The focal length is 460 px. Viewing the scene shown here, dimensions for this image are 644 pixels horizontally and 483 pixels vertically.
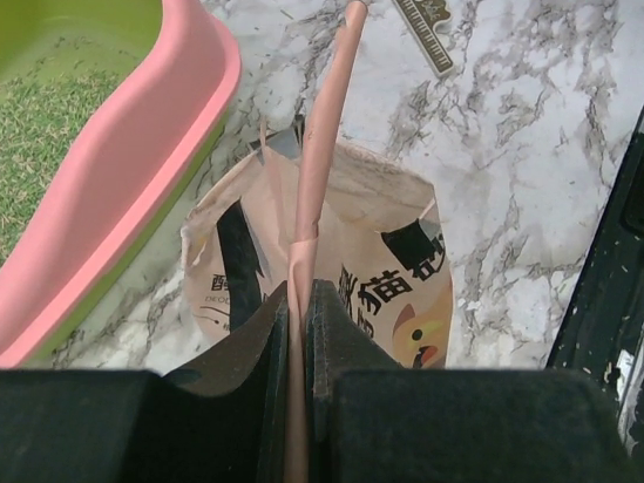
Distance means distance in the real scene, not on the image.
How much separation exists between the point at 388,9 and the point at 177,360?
0.422 m

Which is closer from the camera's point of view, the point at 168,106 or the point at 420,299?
the point at 420,299

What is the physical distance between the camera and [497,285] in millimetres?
402

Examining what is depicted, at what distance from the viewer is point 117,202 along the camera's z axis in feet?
1.043

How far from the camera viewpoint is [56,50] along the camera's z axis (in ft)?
1.554

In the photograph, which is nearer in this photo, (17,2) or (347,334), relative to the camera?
(347,334)

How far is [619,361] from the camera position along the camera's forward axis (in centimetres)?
38.1

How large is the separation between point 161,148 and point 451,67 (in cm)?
30.4

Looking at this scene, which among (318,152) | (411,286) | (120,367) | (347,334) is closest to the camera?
(347,334)

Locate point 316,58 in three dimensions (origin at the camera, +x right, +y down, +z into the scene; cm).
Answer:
(-0.6, -19.3, 47.9)

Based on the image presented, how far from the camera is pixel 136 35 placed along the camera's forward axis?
1.510 feet

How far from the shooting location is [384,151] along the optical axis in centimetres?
44.3

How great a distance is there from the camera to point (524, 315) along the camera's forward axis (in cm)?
39.3

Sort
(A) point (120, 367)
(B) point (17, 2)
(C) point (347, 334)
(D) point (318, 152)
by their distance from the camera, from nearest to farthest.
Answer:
(C) point (347, 334), (D) point (318, 152), (A) point (120, 367), (B) point (17, 2)

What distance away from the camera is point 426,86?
1.540ft

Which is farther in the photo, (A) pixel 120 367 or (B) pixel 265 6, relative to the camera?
(B) pixel 265 6

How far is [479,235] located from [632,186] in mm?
161

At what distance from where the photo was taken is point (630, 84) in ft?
1.554

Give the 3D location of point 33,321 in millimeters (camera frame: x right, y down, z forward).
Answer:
(-190, 53, 302)

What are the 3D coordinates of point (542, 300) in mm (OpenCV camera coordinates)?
(192, 51, 397)

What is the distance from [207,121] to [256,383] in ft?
1.041

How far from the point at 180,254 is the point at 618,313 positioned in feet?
1.270

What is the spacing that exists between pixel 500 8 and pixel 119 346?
52.1 cm
